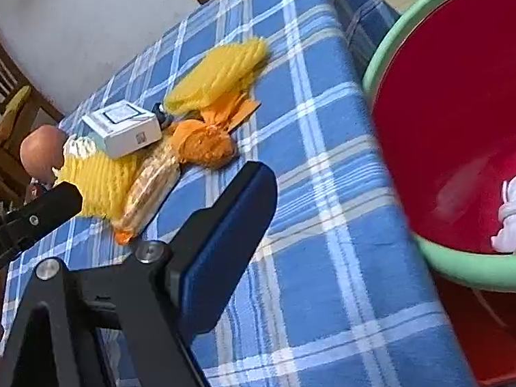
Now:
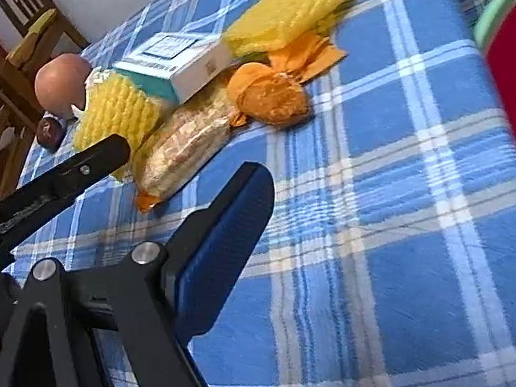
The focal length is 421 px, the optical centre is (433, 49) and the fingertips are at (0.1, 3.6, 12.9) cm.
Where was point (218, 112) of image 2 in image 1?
[169, 155]
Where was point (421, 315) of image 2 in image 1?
[310, 300]
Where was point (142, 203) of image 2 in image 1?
[119, 237]
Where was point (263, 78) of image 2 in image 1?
[197, 130]
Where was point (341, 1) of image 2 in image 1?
[255, 62]
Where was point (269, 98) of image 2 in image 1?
[203, 145]
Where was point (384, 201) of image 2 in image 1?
[285, 215]
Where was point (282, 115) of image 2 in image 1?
[214, 156]
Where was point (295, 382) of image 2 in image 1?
[228, 361]
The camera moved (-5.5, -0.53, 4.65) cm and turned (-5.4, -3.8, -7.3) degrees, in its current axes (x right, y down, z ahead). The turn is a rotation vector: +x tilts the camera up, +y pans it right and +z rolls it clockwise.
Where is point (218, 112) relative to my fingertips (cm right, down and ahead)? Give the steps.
Same point in image 1: (169, 155)
Lens distortion: too large to triangulate
Estimated depth ≈ 22.4 cm
Right of the camera ≈ -12.8 cm
Down from the camera ≈ 3.7 cm
From the fingertips = (right, down, depth) - fingertips = (-12.8, 3.7, 22.4) - (0.1, 3.6, 12.9) = (-12.9, 0.1, 9.5) cm
Between the fingers? no
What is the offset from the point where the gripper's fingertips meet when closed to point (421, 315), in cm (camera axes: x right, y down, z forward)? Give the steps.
Same point in image 1: (310, 300)
Lens distortion: too large to triangulate
Estimated depth ≈ 13.3 cm
Right of the camera ≈ -0.5 cm
Down from the camera ≈ 9.9 cm
From the fingertips = (right, down, depth) - fingertips = (-0.5, 9.9, 13.3) - (0.1, 3.6, 12.9) = (-0.6, 6.3, 0.4) cm
Between the fingers? no
